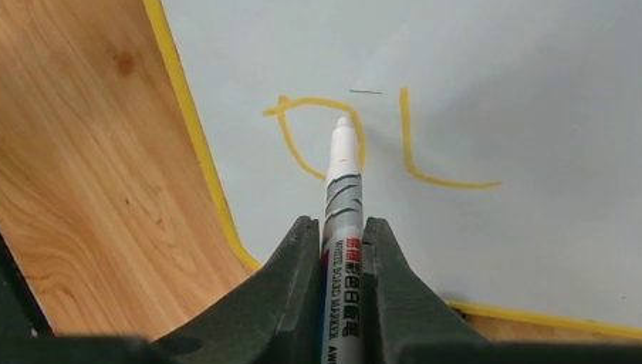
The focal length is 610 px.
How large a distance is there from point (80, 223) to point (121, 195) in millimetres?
28

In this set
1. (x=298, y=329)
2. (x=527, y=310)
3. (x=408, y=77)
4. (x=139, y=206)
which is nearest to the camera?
(x=298, y=329)

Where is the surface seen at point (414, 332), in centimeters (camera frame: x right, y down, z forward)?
(1.3, 2.0, 8.1)

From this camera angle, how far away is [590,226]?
0.672ft

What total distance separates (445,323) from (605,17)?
11.2 centimetres

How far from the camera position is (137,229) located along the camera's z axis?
1.111ft

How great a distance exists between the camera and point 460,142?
0.645 feet

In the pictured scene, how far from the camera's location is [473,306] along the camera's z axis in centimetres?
25.0

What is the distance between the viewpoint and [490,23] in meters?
0.166

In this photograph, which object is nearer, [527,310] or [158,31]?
[158,31]

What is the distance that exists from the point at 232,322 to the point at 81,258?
0.284 meters

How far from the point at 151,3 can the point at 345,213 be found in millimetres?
102

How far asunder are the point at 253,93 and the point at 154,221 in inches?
6.08

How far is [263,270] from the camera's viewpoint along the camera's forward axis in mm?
109

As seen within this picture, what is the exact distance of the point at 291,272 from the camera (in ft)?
0.353

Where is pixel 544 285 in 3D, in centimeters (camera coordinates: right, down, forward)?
(8.6, 4.0, 23.0)

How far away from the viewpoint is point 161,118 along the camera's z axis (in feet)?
1.149

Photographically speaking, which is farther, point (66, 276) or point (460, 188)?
point (66, 276)

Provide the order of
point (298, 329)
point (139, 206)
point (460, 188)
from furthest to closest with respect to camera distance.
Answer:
1. point (139, 206)
2. point (460, 188)
3. point (298, 329)

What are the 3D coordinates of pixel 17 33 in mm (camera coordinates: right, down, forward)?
(-190, -94, 396)

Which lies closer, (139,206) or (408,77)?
(408,77)

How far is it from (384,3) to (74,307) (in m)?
0.253

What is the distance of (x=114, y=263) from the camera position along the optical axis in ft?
1.108
